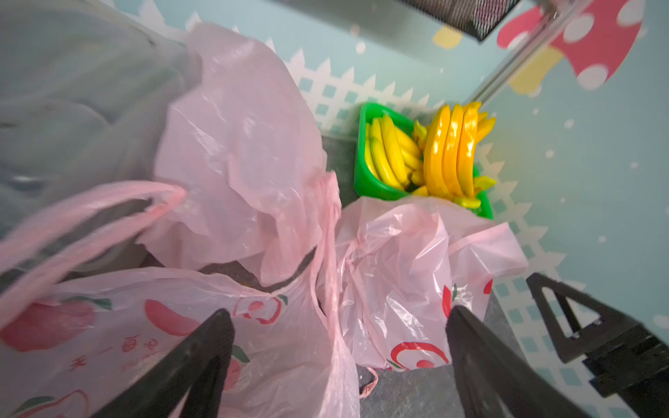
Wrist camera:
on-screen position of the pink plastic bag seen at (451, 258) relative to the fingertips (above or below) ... above
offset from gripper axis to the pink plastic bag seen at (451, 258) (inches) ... 6 right / 4 down
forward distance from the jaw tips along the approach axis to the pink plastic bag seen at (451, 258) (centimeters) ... 18
